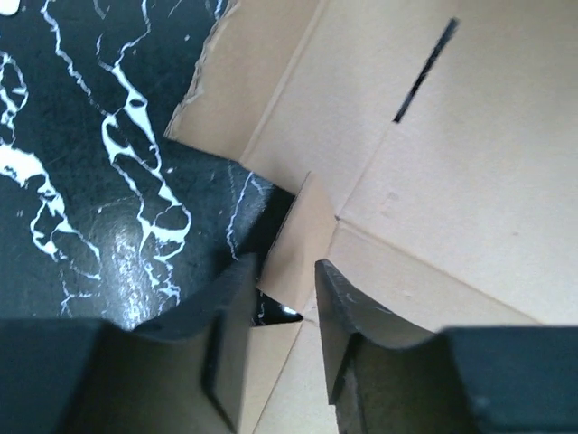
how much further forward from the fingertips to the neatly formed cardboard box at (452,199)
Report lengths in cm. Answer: 5.6 cm from the fingertips.
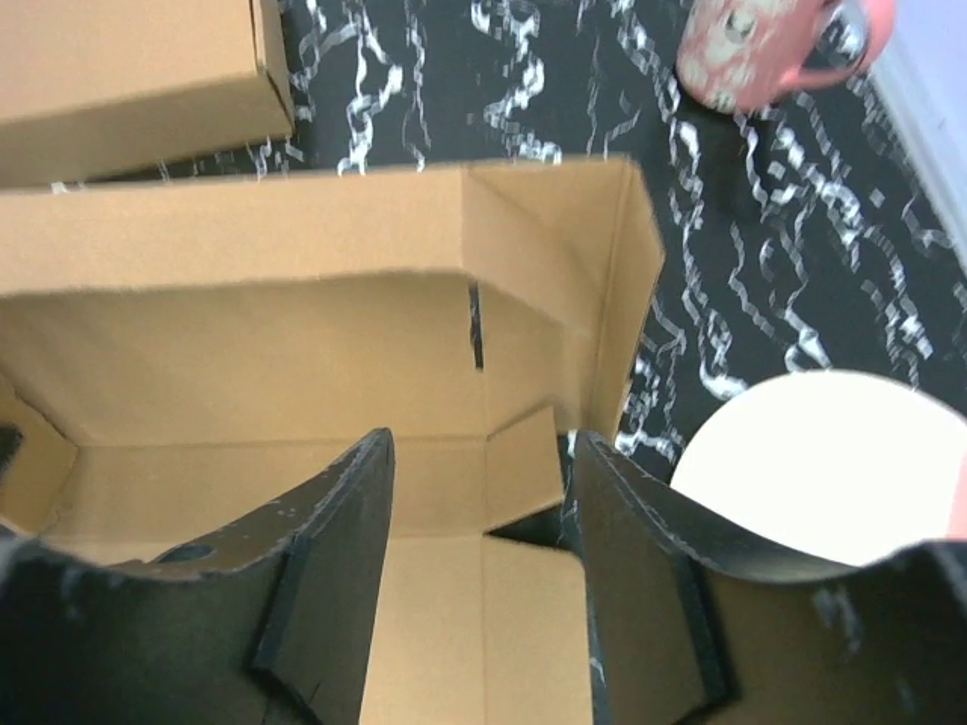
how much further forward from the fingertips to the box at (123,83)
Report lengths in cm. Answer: 30.7 cm from the fingertips.
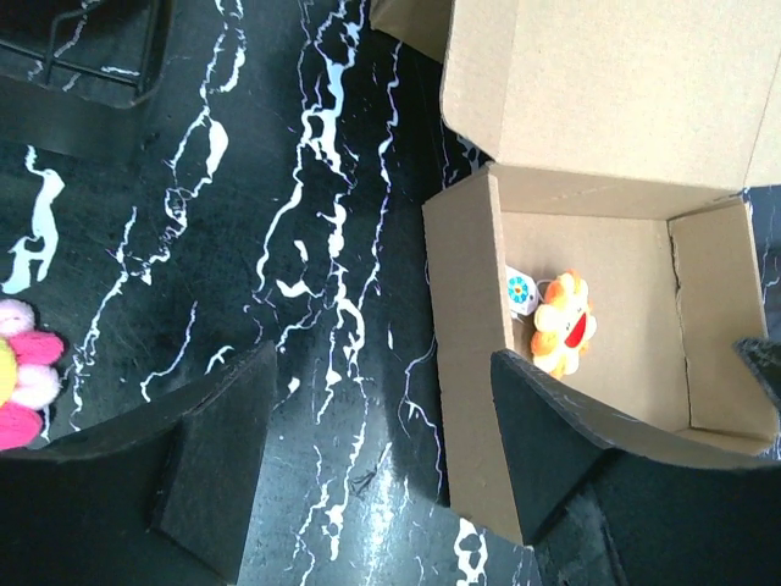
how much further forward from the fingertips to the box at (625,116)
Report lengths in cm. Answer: 17.1 cm from the fingertips.
